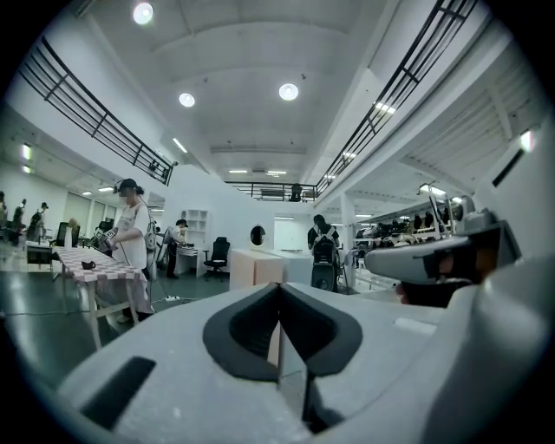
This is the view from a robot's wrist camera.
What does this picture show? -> A fisheye view from behind a gripper shows a large, bright indoor workspace with people standing at tables, shelves and an upper level with railings.
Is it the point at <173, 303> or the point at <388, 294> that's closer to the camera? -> The point at <388, 294>.
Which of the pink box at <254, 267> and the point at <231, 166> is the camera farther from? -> The point at <231, 166>.
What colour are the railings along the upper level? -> The railings are black.
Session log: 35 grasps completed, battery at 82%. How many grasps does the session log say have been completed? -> 35 grasps
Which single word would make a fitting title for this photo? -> Workshop
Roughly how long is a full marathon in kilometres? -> About 42 kilometres
